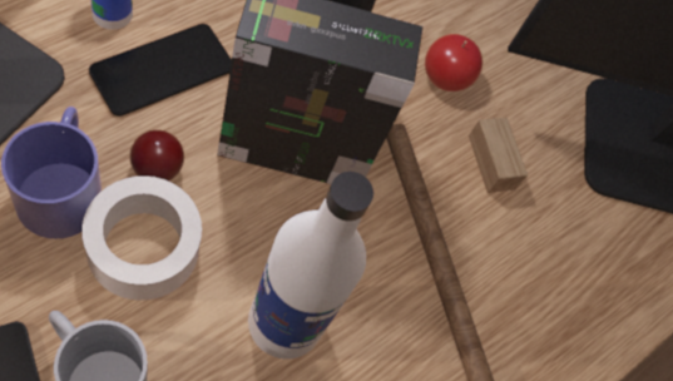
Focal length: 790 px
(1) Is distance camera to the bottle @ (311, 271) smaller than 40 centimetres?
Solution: no
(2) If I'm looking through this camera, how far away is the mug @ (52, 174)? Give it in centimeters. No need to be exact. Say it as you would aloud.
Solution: eighty-one centimetres
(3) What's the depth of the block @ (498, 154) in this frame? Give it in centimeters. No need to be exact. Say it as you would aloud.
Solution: ninety centimetres
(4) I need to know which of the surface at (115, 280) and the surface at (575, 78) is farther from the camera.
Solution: the surface at (575, 78)
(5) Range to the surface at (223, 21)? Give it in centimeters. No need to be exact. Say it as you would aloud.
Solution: ninety-five centimetres
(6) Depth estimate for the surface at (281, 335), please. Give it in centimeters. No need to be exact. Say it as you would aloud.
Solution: seventy-two centimetres
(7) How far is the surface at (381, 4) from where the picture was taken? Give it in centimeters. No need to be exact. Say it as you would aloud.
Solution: one hundred one centimetres
